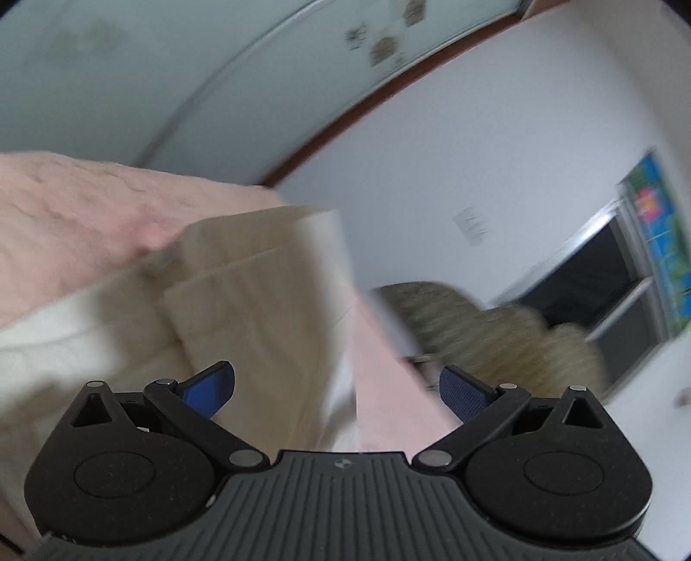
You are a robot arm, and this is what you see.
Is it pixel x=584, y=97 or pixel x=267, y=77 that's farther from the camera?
Pixel x=584, y=97.
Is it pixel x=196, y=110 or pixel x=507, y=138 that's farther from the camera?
Pixel x=507, y=138.
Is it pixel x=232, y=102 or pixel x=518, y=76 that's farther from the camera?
Pixel x=518, y=76.
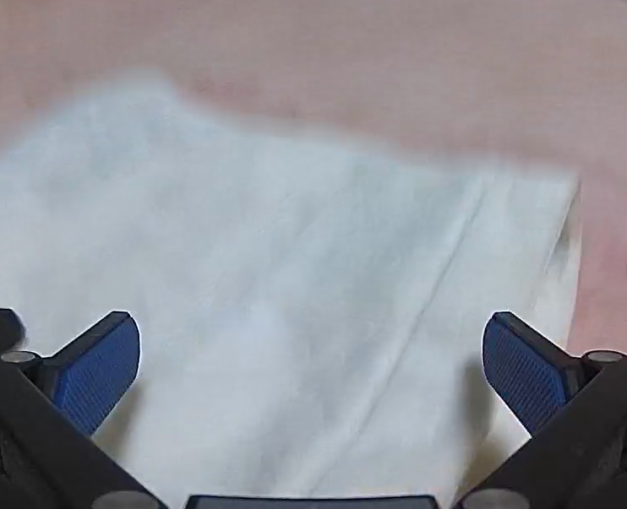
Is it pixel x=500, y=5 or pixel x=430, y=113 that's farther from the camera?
Pixel x=500, y=5.
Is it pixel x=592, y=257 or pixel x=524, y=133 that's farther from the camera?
Pixel x=524, y=133.
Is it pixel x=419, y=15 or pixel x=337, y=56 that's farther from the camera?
Pixel x=419, y=15.
